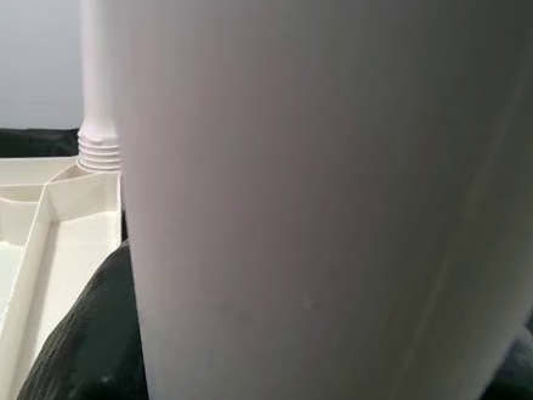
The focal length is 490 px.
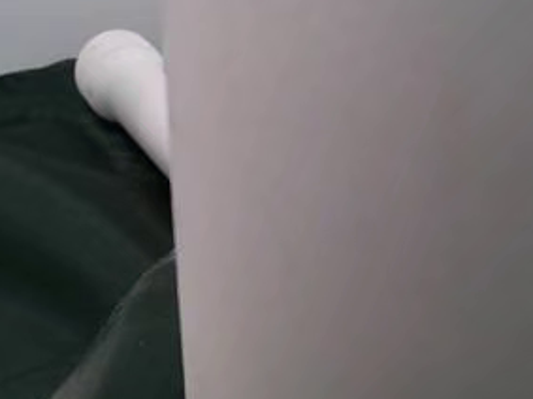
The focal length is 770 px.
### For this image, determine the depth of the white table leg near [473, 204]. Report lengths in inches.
2 inches

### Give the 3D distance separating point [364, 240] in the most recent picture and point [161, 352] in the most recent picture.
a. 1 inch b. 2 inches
a

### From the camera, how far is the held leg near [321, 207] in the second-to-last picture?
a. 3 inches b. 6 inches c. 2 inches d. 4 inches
c

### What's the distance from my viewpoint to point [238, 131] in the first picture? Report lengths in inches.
2 inches

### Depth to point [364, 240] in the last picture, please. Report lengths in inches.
2 inches

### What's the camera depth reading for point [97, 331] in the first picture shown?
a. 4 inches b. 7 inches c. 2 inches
c

